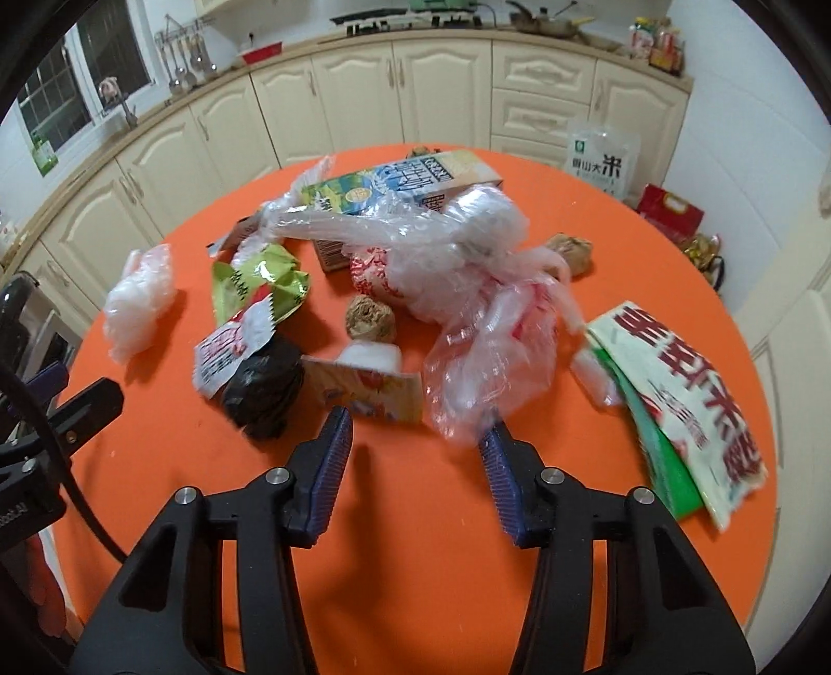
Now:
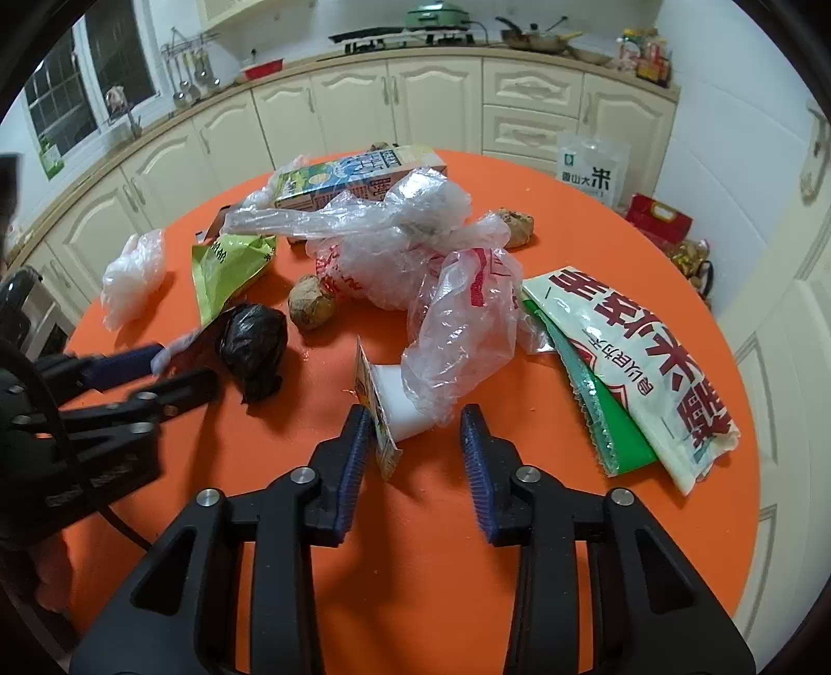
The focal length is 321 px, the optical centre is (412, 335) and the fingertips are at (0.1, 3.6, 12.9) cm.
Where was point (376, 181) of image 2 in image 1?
[428, 199]
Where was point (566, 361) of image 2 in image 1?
[637, 417]
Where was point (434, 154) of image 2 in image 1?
[484, 165]
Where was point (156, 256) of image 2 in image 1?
[163, 277]
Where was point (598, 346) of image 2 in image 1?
[663, 398]
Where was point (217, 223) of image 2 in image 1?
[235, 235]
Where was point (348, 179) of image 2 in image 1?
[396, 196]
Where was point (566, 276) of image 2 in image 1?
[629, 315]
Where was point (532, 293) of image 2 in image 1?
[601, 338]
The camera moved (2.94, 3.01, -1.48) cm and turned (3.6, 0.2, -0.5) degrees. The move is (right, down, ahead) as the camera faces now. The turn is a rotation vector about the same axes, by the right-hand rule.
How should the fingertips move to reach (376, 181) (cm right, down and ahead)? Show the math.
Match in image 1: (428, 199)
Lens distortion: too large to triangulate
Depth: about 17.5 cm
Right of the camera: about -2.2 cm
Down from the camera: about -9.2 cm
From the fingertips = (right, down, depth) - fingertips = (-2.2, -9.2, 17.5) - (0.1, 3.6, 12.9) = (-2.3, -12.8, 4.6) cm
Between the fingers? no
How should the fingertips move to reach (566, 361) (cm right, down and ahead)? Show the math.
Match in image 1: (637, 417)
Lens distortion: too large to triangulate
Depth: about 11.9 cm
Right of the camera: about 6.2 cm
Down from the camera: about 1.0 cm
From the fingertips = (right, down, depth) - fingertips = (6.2, 1.0, 11.9) - (0.1, 3.6, 12.9) = (6.1, -2.6, -1.0) cm
Between the fingers? no
